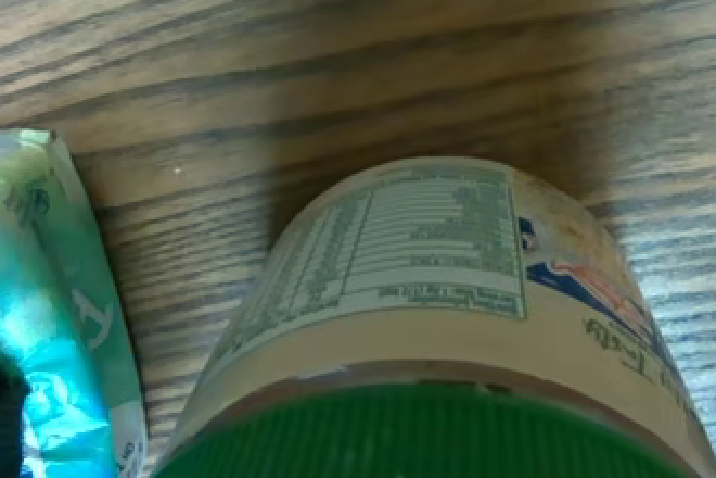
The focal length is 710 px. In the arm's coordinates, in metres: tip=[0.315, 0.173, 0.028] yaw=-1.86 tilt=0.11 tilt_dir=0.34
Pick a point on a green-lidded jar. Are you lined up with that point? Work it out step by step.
Green-lidded jar: pixel (443, 403)
Going straight down, the gripper lands at: (402, 279)
Error right in the picture ≈ 0.007 m
Error up in the picture ≈ 0.023 m (measured parallel to the ground, though from here the point appears below the landing spot)
Picture right, in the arm's axes = (cos(yaw), sin(yaw)) = (cos(-1.86), sin(-1.86)) = (-0.285, -0.958)
Picture up, in the arm's axes = (-sin(yaw), cos(yaw)) = (0.958, -0.285)
Move = error right * picture right + error up * picture up = 0.007 * (-0.285, -0.958) + 0.023 * (0.958, -0.285) = (0.020, -0.013) m
Target = tip + move = (0.315, 0.173) + (0.020, -0.013) = (0.335, 0.160) m
Length of the move = sqrt(0.020^2 + (-0.013)^2) = 0.024 m
Lined up (within 0.02 m)? 0.024 >= 0.02, so no
